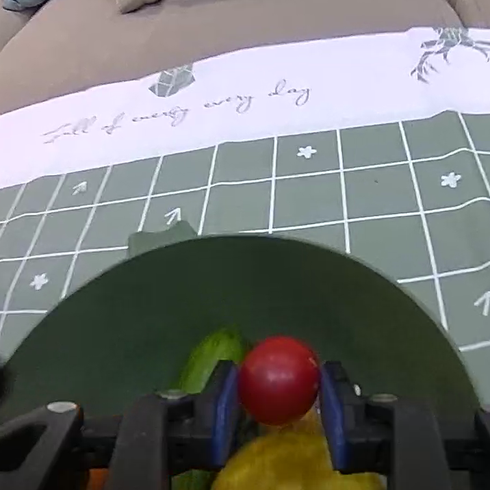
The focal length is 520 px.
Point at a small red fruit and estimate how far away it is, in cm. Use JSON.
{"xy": [278, 372], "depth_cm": 14.2}
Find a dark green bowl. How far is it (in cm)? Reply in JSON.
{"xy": [118, 341], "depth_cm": 23.0}
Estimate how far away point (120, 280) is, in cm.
22.0
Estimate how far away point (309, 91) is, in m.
0.424
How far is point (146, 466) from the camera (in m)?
0.070
